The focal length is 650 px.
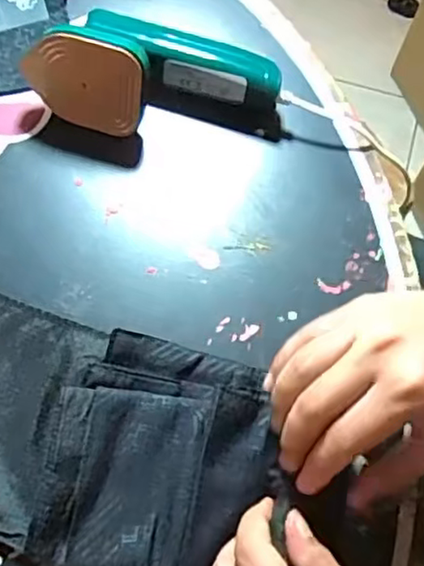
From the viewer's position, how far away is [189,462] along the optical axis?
1.335 feet

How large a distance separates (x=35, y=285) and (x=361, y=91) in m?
0.890

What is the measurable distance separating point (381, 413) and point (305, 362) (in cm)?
4.8

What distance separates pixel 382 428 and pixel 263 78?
0.274 m

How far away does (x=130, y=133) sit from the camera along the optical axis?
48.9 cm

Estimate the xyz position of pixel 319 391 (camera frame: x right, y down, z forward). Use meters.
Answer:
(0.055, 0.055, 0.345)

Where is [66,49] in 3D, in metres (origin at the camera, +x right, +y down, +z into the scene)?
(-0.104, -0.167, 0.444)

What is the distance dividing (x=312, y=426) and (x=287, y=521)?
57mm

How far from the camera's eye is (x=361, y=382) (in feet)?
1.093

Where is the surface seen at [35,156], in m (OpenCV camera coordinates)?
(-0.138, -0.099, 0.490)

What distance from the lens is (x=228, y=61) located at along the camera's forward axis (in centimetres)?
48.2

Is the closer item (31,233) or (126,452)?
(126,452)

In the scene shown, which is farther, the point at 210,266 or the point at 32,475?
the point at 210,266

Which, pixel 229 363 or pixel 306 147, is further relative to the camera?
pixel 306 147

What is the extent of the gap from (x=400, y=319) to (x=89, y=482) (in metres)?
0.202

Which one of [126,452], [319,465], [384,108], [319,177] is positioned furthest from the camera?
[384,108]

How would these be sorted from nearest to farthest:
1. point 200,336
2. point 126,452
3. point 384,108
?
point 126,452 → point 200,336 → point 384,108

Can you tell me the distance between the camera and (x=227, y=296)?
0.457 m

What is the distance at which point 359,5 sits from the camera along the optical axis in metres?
1.267

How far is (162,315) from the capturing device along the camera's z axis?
44.7 centimetres

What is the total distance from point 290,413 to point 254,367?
0.077 m

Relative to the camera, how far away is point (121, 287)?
452mm

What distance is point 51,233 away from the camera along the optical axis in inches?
18.59
